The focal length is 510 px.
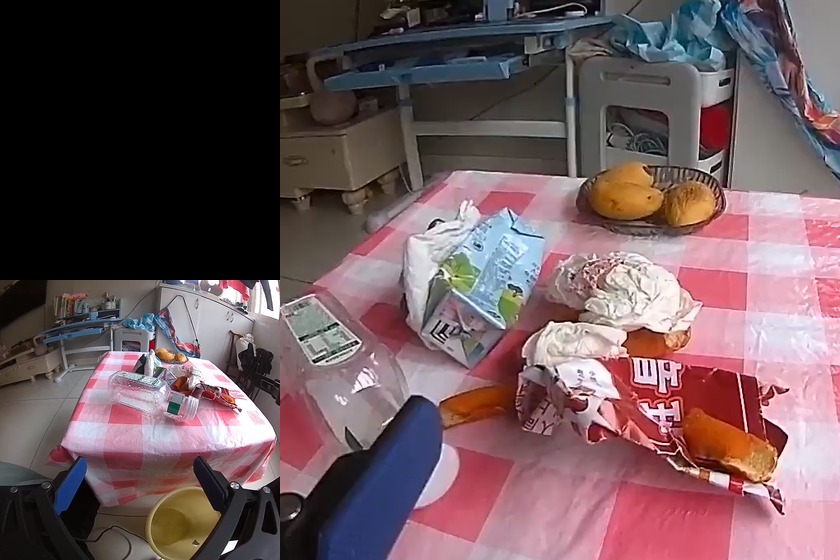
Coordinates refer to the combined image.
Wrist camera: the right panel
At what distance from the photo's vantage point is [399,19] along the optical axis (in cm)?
135.7

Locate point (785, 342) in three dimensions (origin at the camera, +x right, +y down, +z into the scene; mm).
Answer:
(147, 42, 309)

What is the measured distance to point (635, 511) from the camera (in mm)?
217

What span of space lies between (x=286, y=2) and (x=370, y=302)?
6.802 feet

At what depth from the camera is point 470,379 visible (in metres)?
0.308

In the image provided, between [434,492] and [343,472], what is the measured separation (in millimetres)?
172

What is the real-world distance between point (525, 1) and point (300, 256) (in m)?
1.017

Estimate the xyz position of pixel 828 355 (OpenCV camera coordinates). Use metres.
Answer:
(0.170, 0.050, 0.290)

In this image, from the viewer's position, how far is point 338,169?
153.6 centimetres

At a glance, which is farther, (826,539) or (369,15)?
(369,15)

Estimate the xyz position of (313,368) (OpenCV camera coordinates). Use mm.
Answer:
(-127, 45, 233)

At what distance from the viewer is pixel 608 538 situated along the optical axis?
206mm

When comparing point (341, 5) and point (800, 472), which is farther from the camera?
point (341, 5)

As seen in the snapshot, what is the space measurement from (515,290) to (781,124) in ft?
3.461

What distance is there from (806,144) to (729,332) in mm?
1018

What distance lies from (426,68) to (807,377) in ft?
3.520

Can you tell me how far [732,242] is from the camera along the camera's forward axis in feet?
1.410

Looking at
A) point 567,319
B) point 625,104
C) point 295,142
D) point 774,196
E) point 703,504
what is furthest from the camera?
point 295,142

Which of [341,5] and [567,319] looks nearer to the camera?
[567,319]

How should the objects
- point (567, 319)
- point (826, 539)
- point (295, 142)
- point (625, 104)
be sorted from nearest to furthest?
point (826, 539)
point (567, 319)
point (625, 104)
point (295, 142)

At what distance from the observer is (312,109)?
1.498m

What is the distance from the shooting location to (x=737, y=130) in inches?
47.14

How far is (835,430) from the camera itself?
0.238 meters
